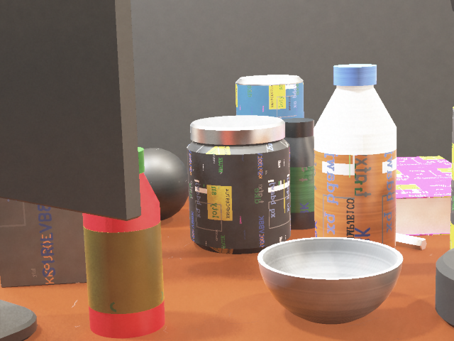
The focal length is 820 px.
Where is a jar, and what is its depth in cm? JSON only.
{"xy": [238, 183], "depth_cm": 62.7}
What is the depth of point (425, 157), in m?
0.850
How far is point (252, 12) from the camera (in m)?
1.160
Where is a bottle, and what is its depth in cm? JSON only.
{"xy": [355, 161], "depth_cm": 56.6}
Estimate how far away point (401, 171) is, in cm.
78.0
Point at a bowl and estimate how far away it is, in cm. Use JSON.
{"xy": [330, 263], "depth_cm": 54.5}
